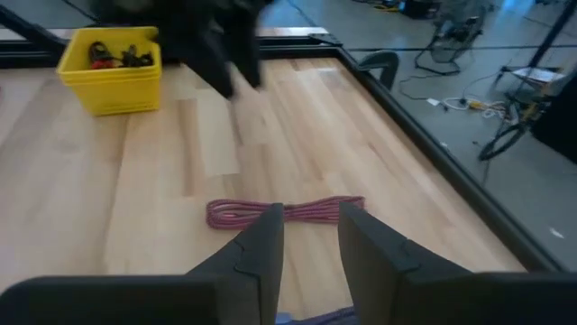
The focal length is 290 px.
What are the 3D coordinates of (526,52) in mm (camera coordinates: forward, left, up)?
(3181, -2645, 1222)

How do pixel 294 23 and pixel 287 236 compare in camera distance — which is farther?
pixel 294 23

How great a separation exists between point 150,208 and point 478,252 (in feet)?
1.113

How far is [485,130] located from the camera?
6.620 ft

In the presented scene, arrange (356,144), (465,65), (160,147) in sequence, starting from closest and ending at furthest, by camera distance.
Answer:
(160,147) → (356,144) → (465,65)

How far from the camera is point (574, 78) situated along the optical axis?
1769mm

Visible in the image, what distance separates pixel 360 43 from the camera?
303.6 centimetres

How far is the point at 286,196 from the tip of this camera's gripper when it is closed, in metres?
0.220

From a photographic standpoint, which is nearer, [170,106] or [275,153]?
[275,153]

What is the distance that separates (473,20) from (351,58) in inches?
104.95

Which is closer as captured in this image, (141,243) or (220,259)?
(220,259)

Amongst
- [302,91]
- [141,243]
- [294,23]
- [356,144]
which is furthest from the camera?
[294,23]

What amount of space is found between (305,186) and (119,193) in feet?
0.664

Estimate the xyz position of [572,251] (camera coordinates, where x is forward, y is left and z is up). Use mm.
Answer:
(1334, -1313, -400)

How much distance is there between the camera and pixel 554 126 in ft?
6.286

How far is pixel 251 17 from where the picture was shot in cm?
26.5

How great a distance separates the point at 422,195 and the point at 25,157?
1.533 feet

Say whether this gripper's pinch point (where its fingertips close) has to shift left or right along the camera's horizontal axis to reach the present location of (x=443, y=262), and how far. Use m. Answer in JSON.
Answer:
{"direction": "right", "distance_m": 0.024}

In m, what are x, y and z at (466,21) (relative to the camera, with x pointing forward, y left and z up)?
(2.525, -1.573, 1.245)

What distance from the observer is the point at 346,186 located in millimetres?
347

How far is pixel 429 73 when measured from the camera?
8.679ft

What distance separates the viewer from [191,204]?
0.309 meters

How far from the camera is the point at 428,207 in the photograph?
335mm

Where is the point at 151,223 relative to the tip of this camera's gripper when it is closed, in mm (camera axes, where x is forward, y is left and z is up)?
(178, 144, -40)

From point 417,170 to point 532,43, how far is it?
4.145 metres

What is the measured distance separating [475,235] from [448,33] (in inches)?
113.93

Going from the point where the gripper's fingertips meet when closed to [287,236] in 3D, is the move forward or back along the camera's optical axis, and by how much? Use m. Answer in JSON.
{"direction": "forward", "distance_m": 0.181}
